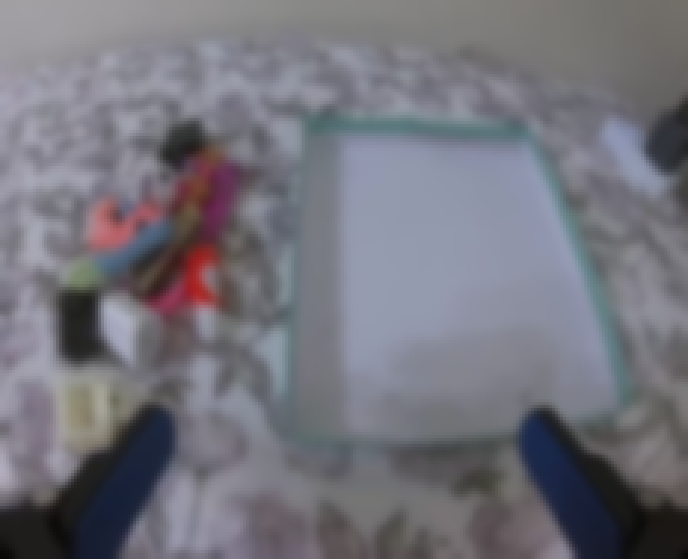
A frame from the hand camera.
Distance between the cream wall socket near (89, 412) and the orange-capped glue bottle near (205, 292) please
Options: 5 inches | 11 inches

5 inches

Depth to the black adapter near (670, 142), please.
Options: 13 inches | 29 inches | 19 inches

13 inches

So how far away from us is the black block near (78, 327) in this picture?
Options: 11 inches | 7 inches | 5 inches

11 inches

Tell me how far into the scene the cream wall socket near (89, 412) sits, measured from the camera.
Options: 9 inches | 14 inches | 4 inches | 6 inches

9 inches

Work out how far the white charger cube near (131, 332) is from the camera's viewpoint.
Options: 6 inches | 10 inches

10 inches

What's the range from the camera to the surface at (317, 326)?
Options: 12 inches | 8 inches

12 inches

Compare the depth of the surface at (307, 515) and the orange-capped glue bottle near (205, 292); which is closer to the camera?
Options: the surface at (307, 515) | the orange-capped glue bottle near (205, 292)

the surface at (307, 515)

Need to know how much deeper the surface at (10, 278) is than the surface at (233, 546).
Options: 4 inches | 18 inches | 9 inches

4 inches

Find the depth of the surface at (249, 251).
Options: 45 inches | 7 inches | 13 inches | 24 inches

13 inches

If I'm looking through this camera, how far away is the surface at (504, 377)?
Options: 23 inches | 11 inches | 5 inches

11 inches

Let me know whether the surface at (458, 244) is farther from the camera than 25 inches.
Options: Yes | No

No

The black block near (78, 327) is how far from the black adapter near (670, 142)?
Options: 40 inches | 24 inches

24 inches

